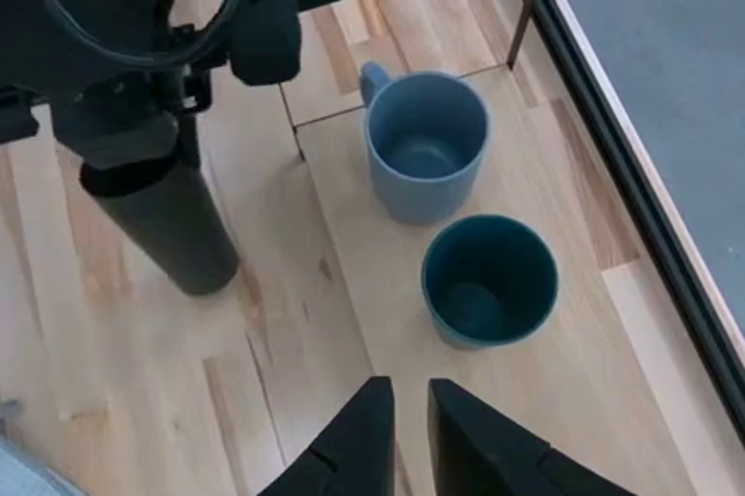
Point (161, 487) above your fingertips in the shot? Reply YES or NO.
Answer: NO.
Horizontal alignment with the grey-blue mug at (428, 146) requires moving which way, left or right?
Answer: Right for the grey-blue mug at (428, 146).
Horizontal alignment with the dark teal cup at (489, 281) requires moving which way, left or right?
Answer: Right for the dark teal cup at (489, 281).
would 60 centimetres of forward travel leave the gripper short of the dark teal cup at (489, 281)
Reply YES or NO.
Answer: NO.
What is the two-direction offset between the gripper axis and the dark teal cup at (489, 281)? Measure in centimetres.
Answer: Move 8 centimetres right and 8 centimetres down.
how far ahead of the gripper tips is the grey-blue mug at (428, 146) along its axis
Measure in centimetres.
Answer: Looks like 39 centimetres.
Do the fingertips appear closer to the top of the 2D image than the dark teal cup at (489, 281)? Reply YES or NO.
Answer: NO.
